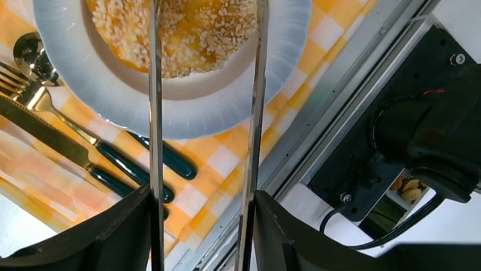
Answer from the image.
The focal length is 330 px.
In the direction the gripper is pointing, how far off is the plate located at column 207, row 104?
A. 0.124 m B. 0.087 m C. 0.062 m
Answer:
A
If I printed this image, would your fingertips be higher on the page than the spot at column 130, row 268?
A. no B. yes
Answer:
B
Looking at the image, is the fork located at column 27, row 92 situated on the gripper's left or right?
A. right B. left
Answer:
B
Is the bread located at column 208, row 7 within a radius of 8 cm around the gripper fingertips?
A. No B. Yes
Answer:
A
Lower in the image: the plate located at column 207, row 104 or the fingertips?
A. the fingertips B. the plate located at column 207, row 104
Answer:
A
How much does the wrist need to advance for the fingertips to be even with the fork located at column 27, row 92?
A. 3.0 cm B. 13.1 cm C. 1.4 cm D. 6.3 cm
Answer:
B
